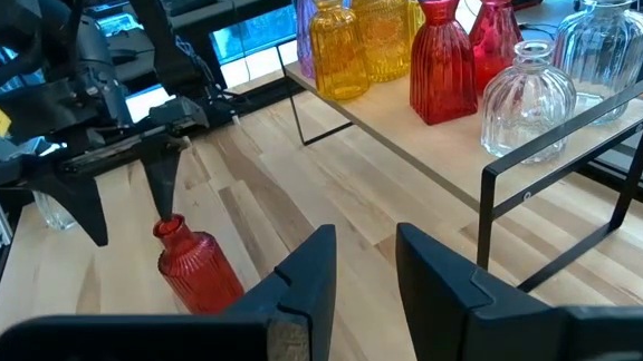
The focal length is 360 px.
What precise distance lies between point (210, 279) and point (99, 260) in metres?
0.262

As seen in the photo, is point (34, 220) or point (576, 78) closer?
point (576, 78)

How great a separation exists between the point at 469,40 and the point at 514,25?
5.1 cm

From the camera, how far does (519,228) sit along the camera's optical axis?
1.345ft

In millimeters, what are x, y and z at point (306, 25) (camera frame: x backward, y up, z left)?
(-416, 179, 17)

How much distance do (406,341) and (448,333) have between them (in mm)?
300

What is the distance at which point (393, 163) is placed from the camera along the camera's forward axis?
55.5cm

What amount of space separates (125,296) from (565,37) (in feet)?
1.753

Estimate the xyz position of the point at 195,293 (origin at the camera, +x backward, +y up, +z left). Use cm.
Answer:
(-35.3, -10.9, 12.1)

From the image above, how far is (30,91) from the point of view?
0.855ft

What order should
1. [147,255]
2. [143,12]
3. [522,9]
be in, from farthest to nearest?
[522,9] → [143,12] → [147,255]

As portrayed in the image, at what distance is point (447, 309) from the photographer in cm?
6.9

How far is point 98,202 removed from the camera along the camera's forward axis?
0.348 meters

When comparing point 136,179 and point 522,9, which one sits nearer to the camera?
point 136,179

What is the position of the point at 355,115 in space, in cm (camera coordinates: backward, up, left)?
(-39.2, 7.1, -3.7)

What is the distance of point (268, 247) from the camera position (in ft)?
1.541

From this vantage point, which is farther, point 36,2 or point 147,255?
point 147,255

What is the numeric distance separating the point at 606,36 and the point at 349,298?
1.046 ft

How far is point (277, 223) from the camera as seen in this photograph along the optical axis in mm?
502

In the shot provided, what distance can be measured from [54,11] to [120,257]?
34.1 cm

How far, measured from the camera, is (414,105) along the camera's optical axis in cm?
36.8

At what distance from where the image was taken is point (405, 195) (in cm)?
49.3

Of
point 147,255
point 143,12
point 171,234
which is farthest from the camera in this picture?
point 143,12
